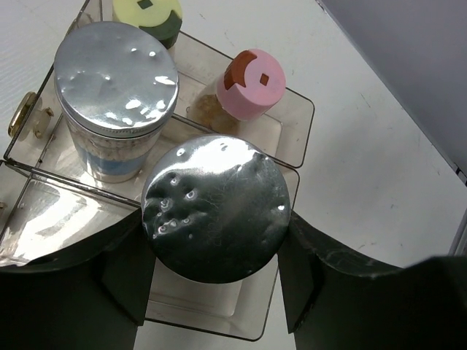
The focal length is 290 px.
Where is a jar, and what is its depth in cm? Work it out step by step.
Position in the image: (117, 76)
Edges: (65, 117), (178, 77)
Span in pixels = √((178 − 65)² + (117 − 77)²) = 120 px
True span ≈ 5.7 cm
Distance = focal length × true span ÷ span in pixels = 290 × 5.7 ÷ 120 = 13.8 cm
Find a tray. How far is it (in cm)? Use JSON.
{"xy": [55, 205], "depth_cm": 24.9}
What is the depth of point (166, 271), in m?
0.276
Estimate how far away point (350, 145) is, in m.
0.394
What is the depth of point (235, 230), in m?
0.107
